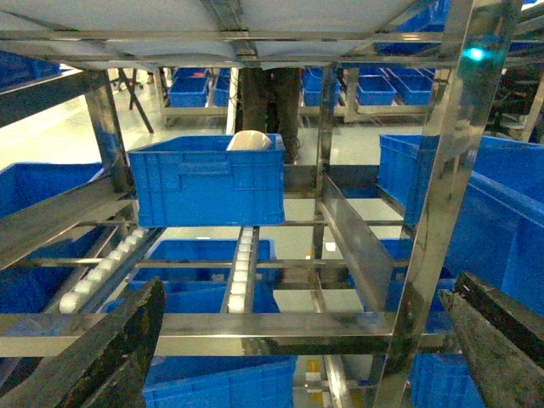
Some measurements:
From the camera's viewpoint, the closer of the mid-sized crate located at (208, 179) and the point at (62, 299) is the point at (62, 299).
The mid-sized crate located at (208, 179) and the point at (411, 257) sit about 454 millimetres from each other.
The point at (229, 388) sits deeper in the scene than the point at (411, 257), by 290 millimetres.
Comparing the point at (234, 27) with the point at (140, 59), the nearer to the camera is the point at (234, 27).
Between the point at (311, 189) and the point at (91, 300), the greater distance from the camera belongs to the point at (311, 189).
